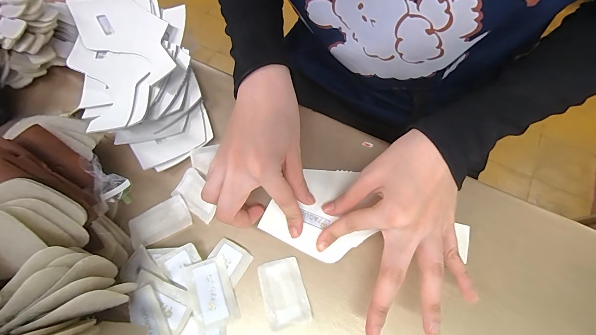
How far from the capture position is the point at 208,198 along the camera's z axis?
25.0 centimetres

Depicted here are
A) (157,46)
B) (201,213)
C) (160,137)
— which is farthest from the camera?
(157,46)

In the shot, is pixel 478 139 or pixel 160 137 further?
pixel 160 137

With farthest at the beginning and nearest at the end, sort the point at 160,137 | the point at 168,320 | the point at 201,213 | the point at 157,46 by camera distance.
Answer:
1. the point at 157,46
2. the point at 160,137
3. the point at 201,213
4. the point at 168,320

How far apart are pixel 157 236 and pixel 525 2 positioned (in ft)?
1.112

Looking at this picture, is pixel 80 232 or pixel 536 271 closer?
pixel 80 232

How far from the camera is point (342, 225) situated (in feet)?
0.841

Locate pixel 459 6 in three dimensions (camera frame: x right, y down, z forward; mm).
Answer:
(115, -115, 207)

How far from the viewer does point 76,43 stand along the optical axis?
339mm

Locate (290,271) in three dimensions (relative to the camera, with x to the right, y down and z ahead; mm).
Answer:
(-6, 93, 258)

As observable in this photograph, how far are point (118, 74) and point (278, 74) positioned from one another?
8.19 inches

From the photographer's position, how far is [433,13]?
0.729ft

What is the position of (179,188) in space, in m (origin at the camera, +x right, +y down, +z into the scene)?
(-0.119, 0.022, 0.294)

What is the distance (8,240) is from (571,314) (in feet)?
1.359

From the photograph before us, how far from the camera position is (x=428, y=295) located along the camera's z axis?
21.3 centimetres

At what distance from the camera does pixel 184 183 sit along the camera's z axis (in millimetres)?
293

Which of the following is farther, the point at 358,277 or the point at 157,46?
the point at 157,46

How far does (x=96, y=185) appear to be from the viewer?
0.841 feet

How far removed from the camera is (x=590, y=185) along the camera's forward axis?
100.5cm

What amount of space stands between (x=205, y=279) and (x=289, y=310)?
76mm

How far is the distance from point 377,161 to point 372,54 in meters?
0.109

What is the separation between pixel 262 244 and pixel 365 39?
219mm

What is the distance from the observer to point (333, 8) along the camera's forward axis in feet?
0.913
